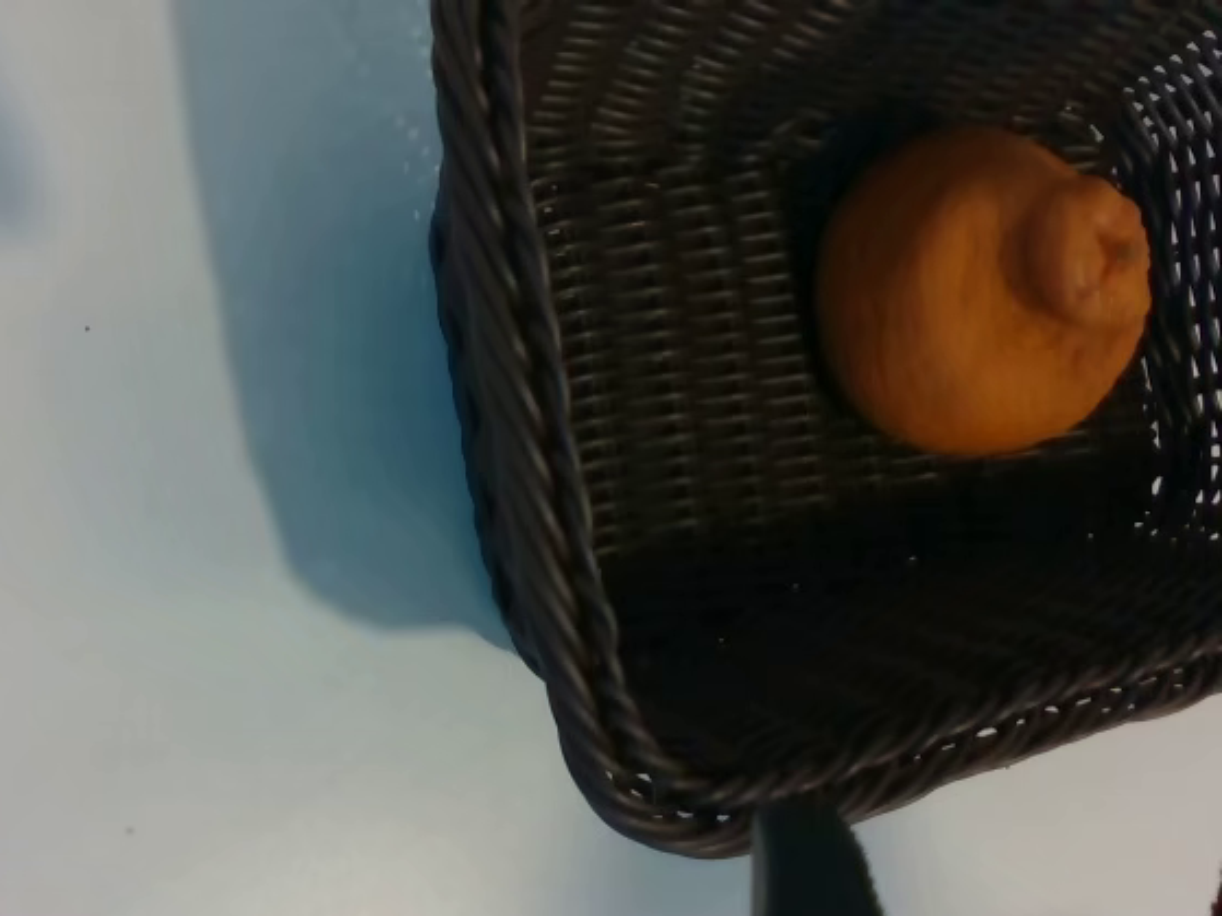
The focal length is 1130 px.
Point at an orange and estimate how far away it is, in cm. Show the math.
Pixel: (982, 285)
Endpoints: (833, 217), (1119, 378)
Size in the image = √((1119 - 833)² + (378 - 217)²) = 328 px
Real size ≈ 5.7 cm
Distance from the camera = focal length × real size / size in the image = 1130 × 5.7 / 328 = 19.6 cm
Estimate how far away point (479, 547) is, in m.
0.198
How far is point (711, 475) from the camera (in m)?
0.203
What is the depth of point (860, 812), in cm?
16.9
